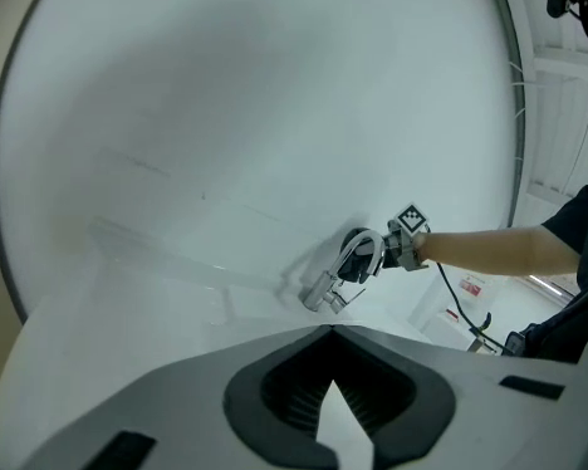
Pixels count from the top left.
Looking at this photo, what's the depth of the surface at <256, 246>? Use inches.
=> The depth is 17.1 in.
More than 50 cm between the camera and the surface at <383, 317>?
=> yes
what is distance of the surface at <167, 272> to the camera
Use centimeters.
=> Somewhere near 33.7 cm.
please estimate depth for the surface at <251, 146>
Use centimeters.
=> It's roughly 34.2 cm from the lens.
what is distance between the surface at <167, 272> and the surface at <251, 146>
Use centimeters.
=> 28.1 cm or so.
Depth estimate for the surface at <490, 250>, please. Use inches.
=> Its depth is about 10.5 in.
